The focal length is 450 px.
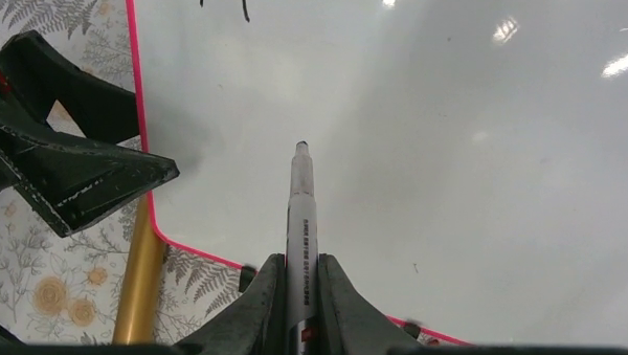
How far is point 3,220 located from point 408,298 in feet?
1.423

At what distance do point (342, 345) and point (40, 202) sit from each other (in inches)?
10.46

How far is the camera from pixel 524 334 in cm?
36.0

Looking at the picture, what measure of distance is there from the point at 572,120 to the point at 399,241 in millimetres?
143

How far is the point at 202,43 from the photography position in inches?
11.85

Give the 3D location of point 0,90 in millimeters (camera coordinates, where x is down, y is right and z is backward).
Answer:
(-58, -209, -299)

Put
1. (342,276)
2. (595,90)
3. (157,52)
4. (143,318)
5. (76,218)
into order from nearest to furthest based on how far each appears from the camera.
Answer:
1. (342,276)
2. (595,90)
3. (76,218)
4. (157,52)
5. (143,318)

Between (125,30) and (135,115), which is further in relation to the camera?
(125,30)

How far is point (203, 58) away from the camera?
1.006 feet

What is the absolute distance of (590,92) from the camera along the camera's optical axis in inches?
9.73

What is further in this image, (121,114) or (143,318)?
(143,318)

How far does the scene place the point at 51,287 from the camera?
45.7cm

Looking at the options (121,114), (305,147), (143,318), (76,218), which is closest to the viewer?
(305,147)

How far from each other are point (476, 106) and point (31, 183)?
26.9 centimetres

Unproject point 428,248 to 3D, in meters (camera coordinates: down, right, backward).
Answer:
(0.054, 0.086, -0.339)

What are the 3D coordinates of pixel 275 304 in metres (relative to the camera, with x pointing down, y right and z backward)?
(0.028, -0.009, -0.099)

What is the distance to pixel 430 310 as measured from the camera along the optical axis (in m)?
0.375

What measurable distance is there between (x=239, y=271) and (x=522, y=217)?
25.3cm

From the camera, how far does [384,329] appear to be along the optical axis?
0.084 meters

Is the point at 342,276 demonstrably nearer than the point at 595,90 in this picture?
Yes

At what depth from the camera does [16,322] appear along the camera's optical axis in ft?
1.492

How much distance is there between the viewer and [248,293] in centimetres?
10.5

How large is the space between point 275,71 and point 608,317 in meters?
0.295
